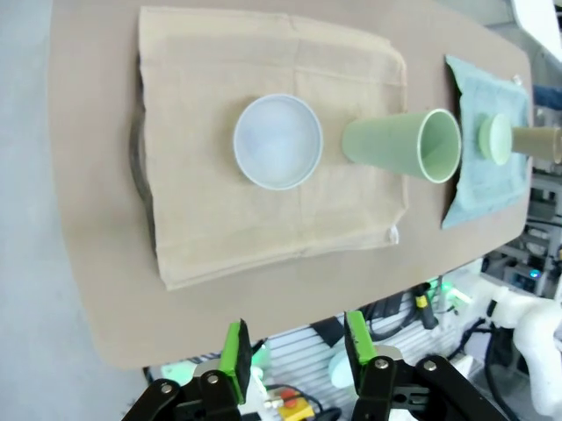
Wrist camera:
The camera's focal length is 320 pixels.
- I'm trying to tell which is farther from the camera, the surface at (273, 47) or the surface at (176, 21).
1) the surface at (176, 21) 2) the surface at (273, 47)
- 2
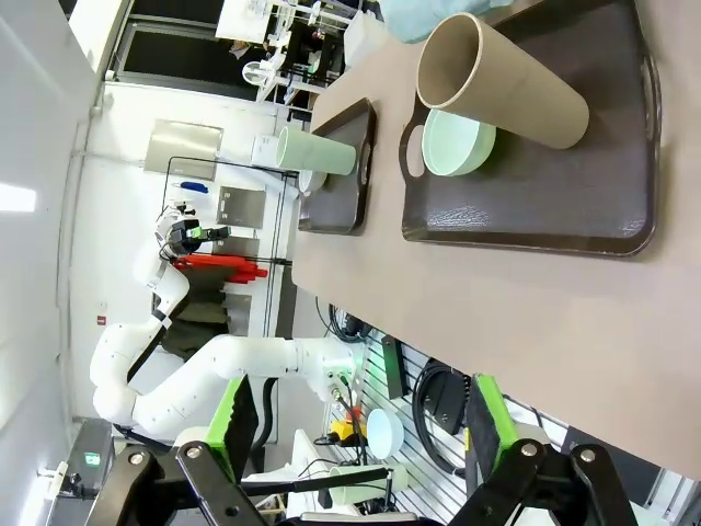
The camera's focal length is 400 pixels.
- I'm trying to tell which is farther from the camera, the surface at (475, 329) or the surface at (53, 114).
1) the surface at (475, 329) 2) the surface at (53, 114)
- 2
